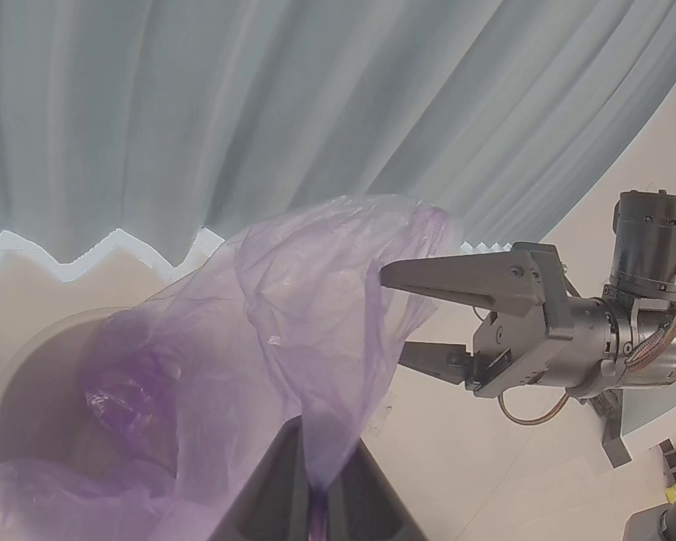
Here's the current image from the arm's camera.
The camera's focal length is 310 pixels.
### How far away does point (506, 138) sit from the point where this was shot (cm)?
84.6 cm.

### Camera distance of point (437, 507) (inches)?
20.5 in.

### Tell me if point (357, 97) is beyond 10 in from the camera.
Yes.

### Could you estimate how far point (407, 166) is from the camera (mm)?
747 mm.

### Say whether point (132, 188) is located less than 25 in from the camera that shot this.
Yes.

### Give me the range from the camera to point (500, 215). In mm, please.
1335 mm.

